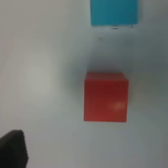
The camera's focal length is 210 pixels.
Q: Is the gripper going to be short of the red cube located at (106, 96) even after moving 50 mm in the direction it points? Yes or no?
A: Yes.
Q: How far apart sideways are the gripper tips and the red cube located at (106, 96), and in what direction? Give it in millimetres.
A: 1 left
